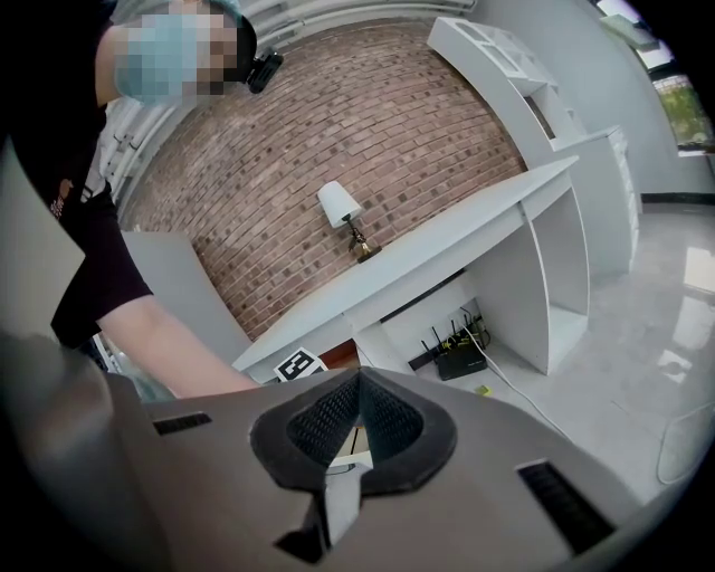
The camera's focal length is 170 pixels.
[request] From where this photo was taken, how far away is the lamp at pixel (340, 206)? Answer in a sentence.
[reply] The distance from the camera to the lamp at pixel (340, 206) is 693 millimeters.
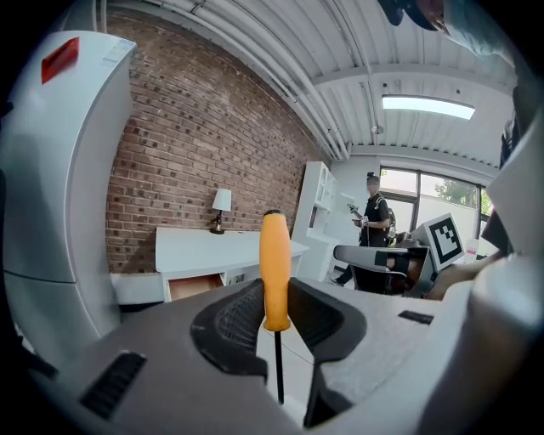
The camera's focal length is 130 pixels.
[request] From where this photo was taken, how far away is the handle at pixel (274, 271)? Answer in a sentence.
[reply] The distance from the camera to the handle at pixel (274, 271) is 99 millimeters.
